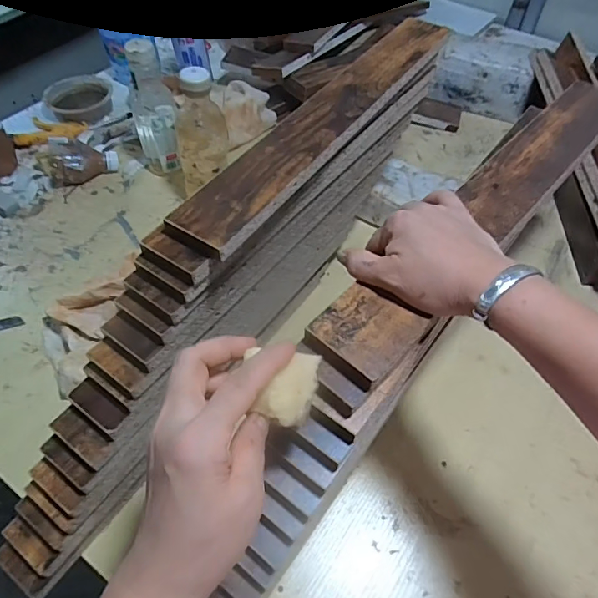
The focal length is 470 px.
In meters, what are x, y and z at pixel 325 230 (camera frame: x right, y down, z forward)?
(0.033, -0.084, 0.577)

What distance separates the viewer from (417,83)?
582 mm

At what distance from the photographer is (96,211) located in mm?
735

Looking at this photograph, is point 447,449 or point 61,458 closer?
point 61,458

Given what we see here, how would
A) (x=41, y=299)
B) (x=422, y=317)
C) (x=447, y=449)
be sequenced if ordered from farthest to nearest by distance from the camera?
1. (x=41, y=299)
2. (x=447, y=449)
3. (x=422, y=317)

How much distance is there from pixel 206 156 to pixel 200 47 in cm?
40.1

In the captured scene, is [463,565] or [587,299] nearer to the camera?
[463,565]

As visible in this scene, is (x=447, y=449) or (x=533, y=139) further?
(x=447, y=449)

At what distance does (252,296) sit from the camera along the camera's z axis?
0.49 metres

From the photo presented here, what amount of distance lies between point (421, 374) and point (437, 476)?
12.4 centimetres

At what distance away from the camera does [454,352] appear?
59.0 centimetres

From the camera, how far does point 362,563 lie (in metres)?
0.46

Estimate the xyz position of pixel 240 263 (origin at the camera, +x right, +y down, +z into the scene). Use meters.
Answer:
(-0.055, -0.033, 0.433)

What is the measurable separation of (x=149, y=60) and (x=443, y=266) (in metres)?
0.56

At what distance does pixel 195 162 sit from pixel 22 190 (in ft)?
1.08

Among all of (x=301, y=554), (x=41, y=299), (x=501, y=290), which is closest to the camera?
(x=501, y=290)

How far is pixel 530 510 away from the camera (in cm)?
49.0

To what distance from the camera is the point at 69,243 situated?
69.2 centimetres

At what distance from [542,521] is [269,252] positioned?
15.59 inches

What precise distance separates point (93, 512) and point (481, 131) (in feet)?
2.84

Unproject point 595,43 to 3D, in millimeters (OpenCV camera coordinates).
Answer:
(691, -595, 1088)

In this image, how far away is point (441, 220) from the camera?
34.0 cm

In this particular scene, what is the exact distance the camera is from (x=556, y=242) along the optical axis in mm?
722
